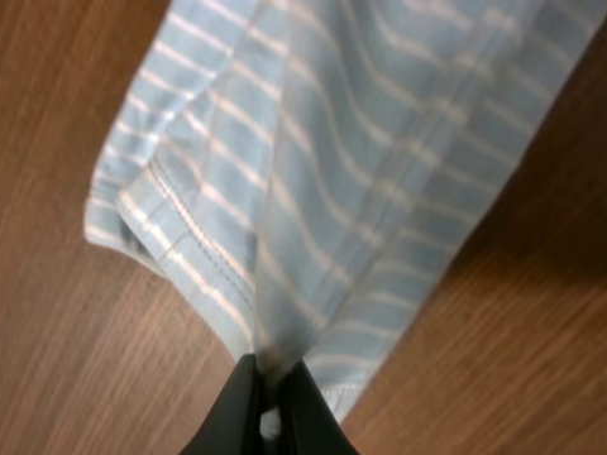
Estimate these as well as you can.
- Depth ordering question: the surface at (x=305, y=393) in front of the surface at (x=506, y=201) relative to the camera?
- Yep
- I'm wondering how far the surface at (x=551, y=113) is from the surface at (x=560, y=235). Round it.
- 4 cm
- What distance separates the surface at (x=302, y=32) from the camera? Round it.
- 12 cm
